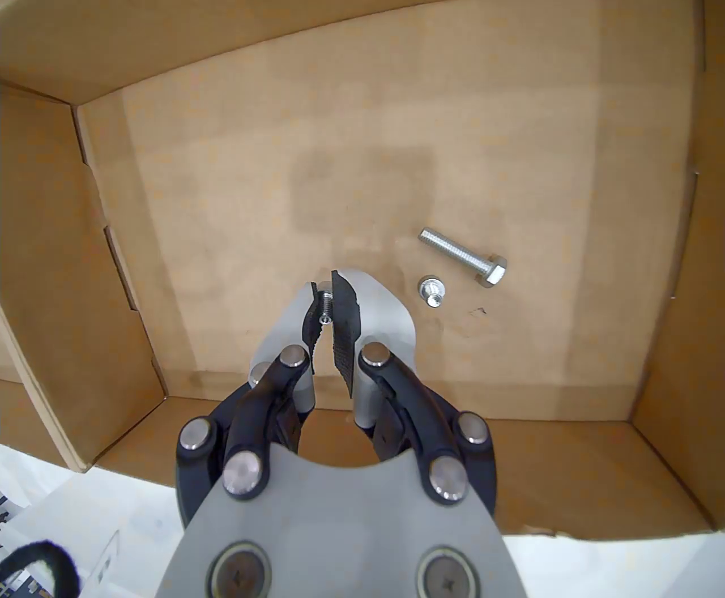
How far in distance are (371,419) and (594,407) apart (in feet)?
0.456

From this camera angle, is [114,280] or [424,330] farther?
[114,280]

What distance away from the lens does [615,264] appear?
0.115m

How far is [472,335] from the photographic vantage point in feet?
0.464

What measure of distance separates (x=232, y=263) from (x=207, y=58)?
0.334 ft

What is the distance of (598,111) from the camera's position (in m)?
0.098

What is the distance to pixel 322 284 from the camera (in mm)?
136

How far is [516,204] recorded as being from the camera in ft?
0.383

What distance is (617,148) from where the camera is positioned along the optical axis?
10.1 centimetres

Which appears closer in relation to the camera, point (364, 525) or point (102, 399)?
point (364, 525)

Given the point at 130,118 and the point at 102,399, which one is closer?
the point at 130,118

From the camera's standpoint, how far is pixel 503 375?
145 millimetres

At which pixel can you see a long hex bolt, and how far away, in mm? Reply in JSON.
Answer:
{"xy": [464, 257], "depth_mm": 121}

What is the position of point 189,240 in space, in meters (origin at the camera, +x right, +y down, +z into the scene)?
(-0.093, -0.030, 0.160)

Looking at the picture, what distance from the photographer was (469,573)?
0.141ft

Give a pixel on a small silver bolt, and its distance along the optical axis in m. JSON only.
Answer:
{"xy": [325, 306], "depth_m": 0.123}

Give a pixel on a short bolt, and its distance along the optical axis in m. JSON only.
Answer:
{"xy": [430, 291], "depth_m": 0.132}

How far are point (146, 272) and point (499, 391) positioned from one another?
22.7 centimetres

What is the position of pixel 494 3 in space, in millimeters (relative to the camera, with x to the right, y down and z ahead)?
(58, -112, 94)

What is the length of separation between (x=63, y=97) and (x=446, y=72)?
0.201 metres
